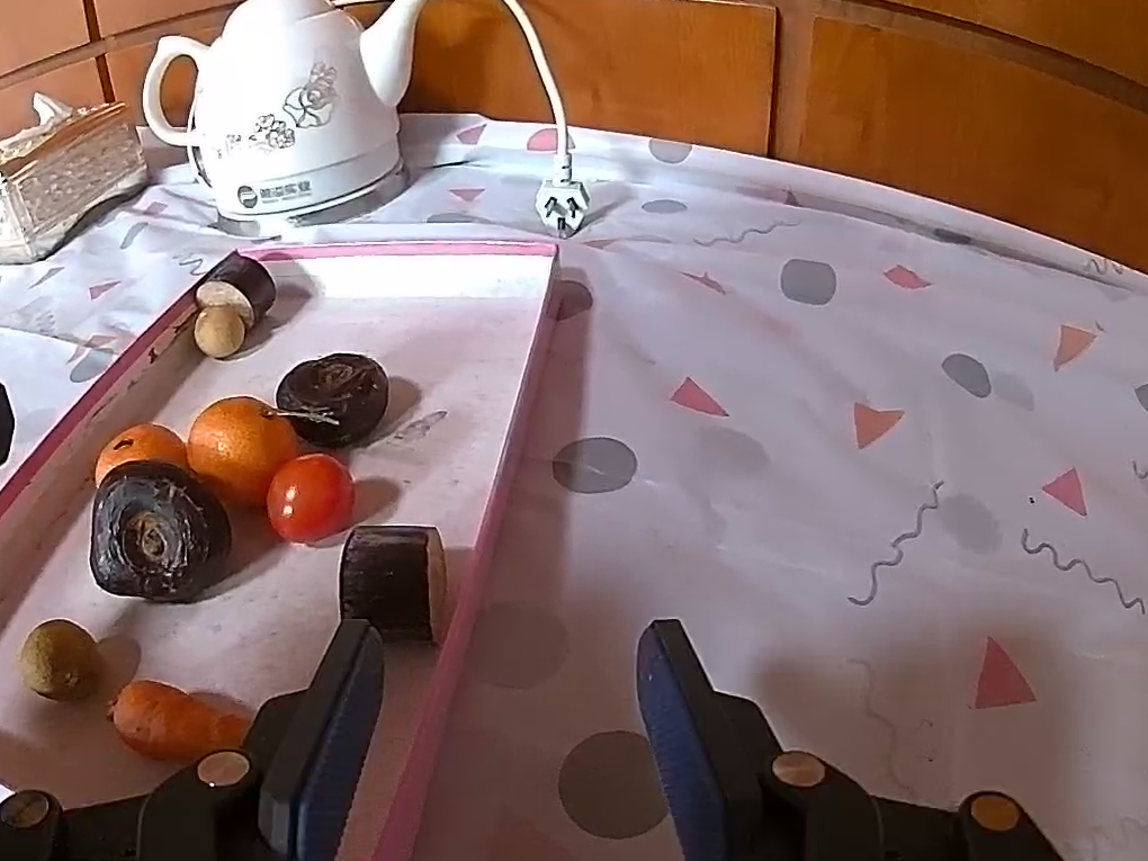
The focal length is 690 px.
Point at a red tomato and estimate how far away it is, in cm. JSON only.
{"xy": [311, 499], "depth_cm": 21.8}
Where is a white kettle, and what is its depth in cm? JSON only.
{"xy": [299, 116], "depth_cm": 40.7}
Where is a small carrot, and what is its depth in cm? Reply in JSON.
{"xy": [176, 718], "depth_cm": 16.0}
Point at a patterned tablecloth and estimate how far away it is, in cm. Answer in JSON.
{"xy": [975, 510], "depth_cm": 23.6}
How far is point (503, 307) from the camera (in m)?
0.333
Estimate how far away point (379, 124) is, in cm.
45.2
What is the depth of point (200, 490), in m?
0.205
